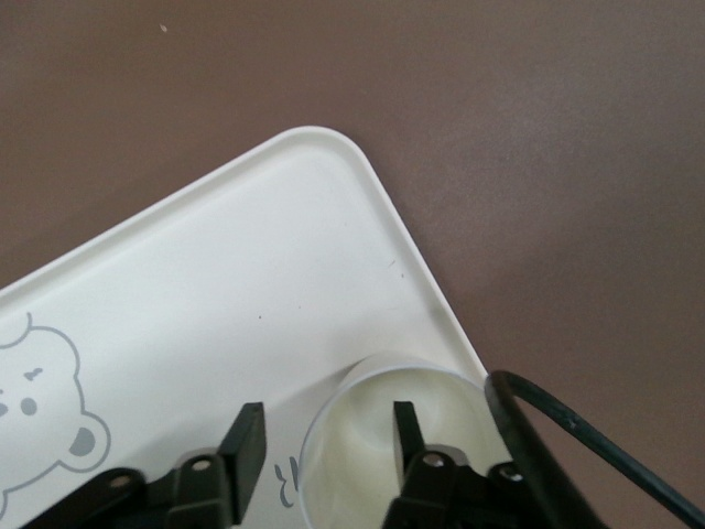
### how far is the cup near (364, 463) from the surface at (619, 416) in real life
14cm.

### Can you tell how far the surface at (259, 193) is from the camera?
23cm.

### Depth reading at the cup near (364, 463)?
22cm.

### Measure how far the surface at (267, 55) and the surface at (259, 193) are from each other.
8cm.

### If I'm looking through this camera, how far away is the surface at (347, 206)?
23cm.

